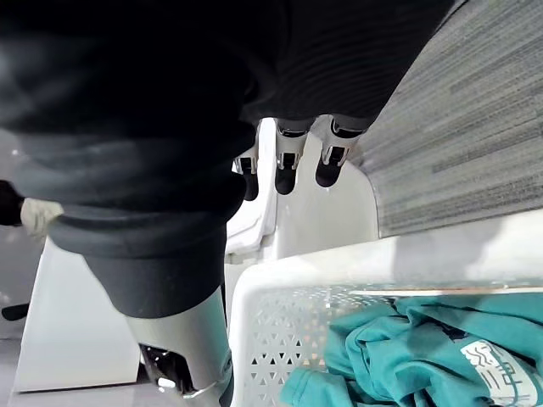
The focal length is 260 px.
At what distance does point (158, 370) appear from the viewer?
0.069m

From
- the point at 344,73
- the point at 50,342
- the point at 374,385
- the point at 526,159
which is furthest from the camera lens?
the point at 526,159

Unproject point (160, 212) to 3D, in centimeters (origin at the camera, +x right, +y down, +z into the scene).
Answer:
(-2.1, 0.0, 5.3)

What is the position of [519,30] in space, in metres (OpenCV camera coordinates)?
(0.543, -0.389, 0.519)

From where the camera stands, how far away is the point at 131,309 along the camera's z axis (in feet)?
0.203

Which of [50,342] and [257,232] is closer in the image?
[50,342]

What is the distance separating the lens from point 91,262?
2.21 inches

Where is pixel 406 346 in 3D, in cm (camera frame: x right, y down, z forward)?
(10.5, 9.7, 18.8)

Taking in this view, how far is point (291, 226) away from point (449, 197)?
1.236ft

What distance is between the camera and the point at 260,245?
509 mm

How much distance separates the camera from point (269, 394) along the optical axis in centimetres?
22.9

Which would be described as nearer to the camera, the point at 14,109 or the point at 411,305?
the point at 14,109

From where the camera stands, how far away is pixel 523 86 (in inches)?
19.82

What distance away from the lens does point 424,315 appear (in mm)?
198

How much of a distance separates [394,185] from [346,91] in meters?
0.719

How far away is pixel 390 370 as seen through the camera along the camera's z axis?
189 millimetres

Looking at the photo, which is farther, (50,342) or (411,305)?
(50,342)

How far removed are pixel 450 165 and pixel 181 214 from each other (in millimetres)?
717

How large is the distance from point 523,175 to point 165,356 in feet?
2.231

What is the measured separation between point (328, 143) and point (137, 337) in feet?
0.453

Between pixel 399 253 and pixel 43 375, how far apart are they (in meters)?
0.416

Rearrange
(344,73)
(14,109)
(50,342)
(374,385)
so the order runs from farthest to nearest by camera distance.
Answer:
(50,342) → (374,385) → (344,73) → (14,109)

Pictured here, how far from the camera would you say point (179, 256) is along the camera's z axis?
0.189 ft
